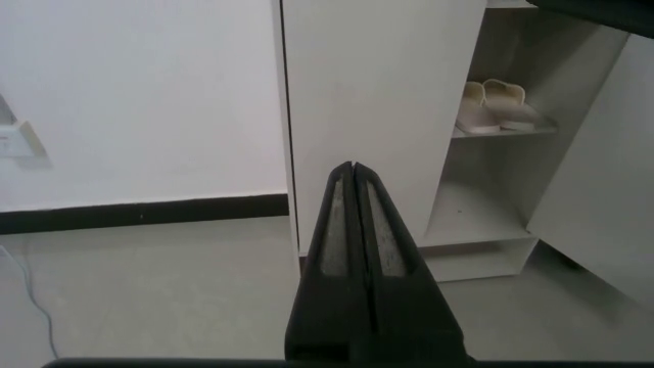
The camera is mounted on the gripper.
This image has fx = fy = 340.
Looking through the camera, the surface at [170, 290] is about 76.4 centimetres away.
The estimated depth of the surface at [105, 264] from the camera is 81.8 centimetres.
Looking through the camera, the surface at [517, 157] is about 75.1 centimetres away.
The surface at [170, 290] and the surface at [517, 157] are 85.3 centimetres apart.
